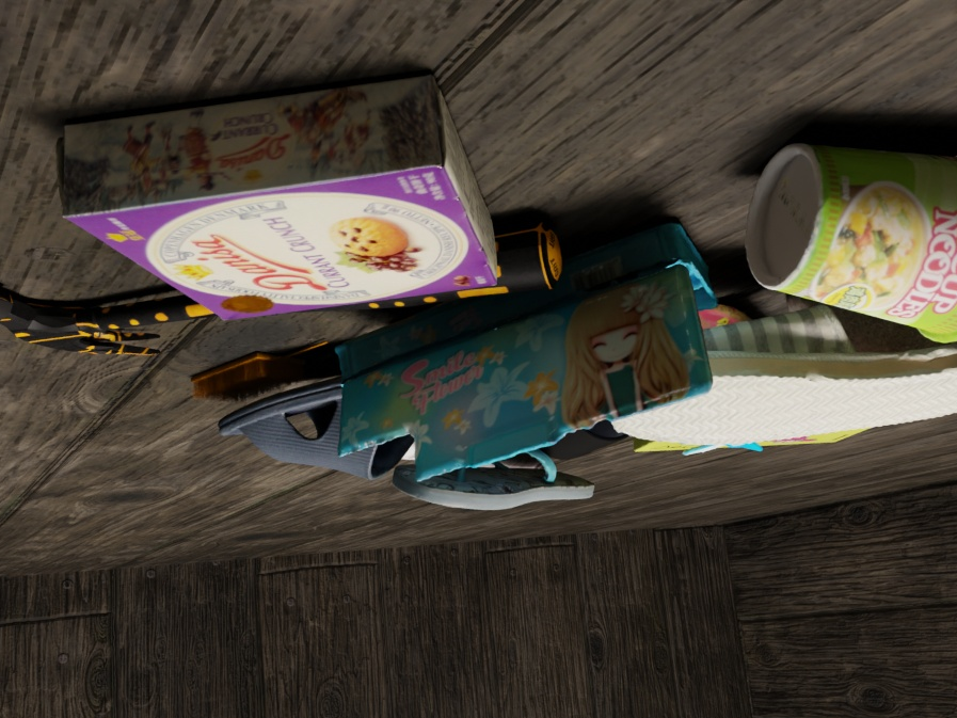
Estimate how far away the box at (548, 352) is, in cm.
57.7
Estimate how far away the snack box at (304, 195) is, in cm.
43.5
